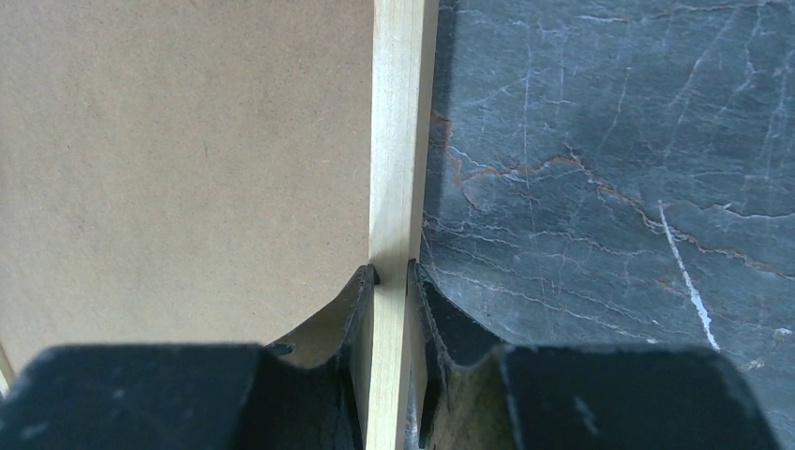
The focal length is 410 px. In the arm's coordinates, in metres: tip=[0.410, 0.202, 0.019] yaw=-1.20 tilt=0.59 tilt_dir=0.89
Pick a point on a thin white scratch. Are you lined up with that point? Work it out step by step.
Thin white scratch: pixel (697, 302)
Spot straight below the gripper: (393, 268)
Offset right in the image ≈ 0.100 m
Offset up in the image ≈ 0.001 m
Image right, in the arm's axes = (cos(yaw), sin(yaw)) = (cos(-1.20), sin(-1.20)) = (0.362, -0.932)
Image up, in the arm's axes = (-sin(yaw), cos(yaw)) = (0.932, 0.362)
Move = offset right × image right + offset up × image up = 0.100 × (0.362, -0.932) + 0.001 × (0.932, 0.362) = (0.037, -0.093) m
Goal = tip + move = (0.410, 0.202) + (0.037, -0.093) = (0.447, 0.109) m
Distance to move = √(0.037² + (-0.093)²) = 0.100 m
Lined up (within 0.02 m)? 0.100 ≥ 0.02, so no
